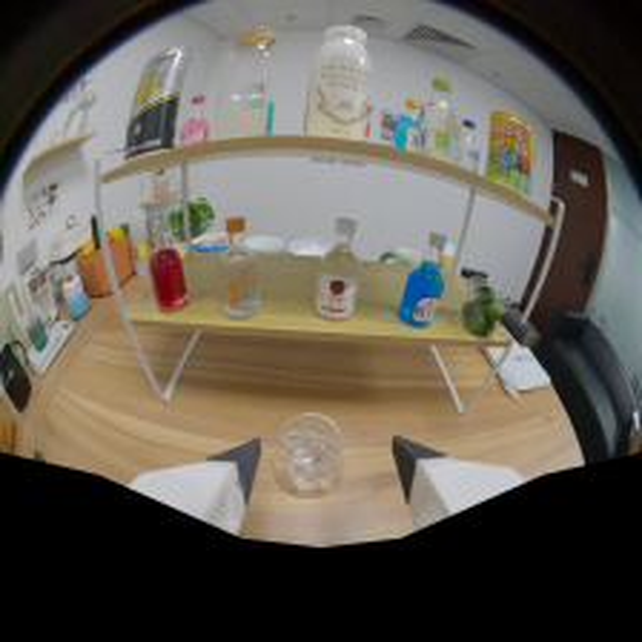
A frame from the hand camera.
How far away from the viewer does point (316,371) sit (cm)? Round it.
41 centimeters
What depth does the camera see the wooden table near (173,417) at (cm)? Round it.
30 centimeters
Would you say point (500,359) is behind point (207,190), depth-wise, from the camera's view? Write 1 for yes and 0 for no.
0
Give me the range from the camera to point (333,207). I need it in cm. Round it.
186 centimeters
